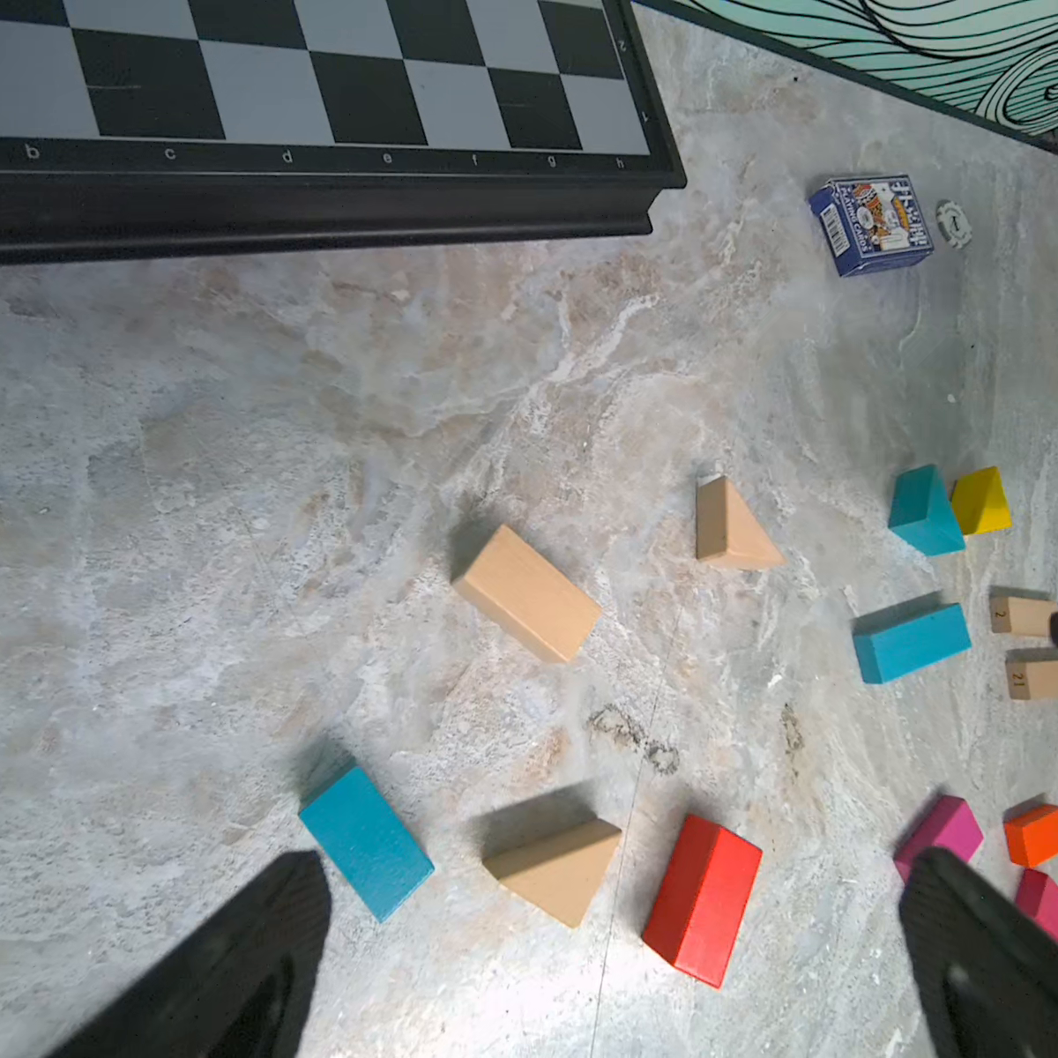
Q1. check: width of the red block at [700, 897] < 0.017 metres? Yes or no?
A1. No

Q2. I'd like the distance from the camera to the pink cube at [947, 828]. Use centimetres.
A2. 35.6 centimetres

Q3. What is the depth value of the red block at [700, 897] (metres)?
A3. 0.268 metres

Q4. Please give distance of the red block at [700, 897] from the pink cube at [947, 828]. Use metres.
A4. 0.185 metres

